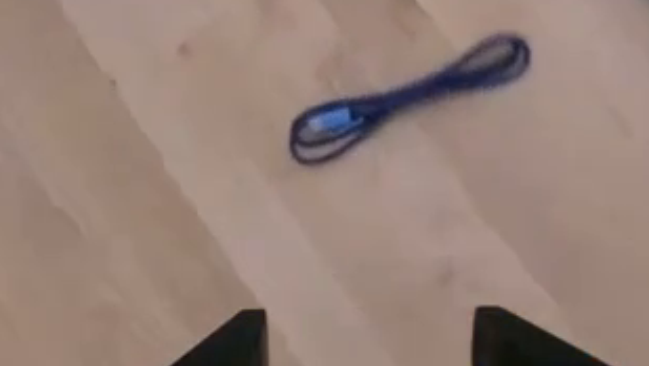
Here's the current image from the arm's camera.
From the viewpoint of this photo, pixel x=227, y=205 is 42 centimeters away.
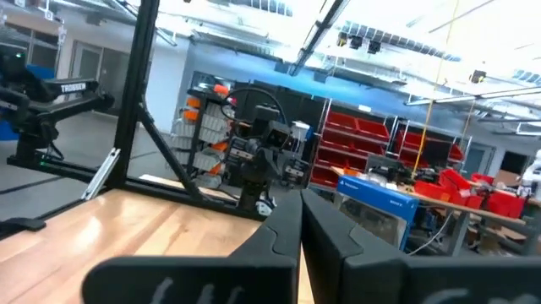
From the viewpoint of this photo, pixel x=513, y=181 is 326 centimeters away.
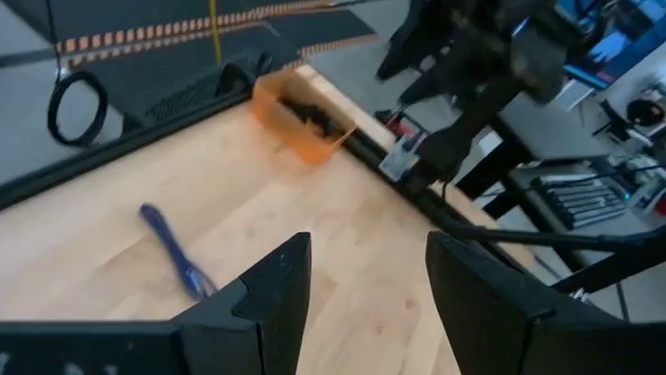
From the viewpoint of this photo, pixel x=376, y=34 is 364 centimeters away.
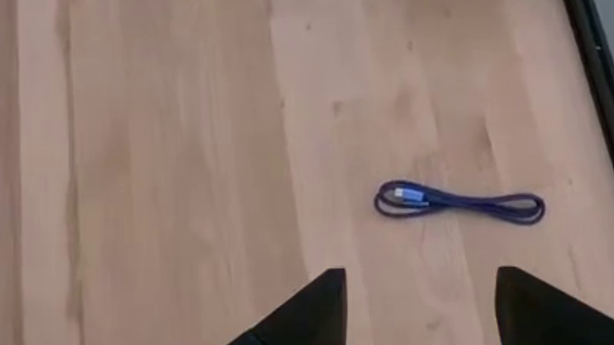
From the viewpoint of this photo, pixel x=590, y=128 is 45 centimeters away.
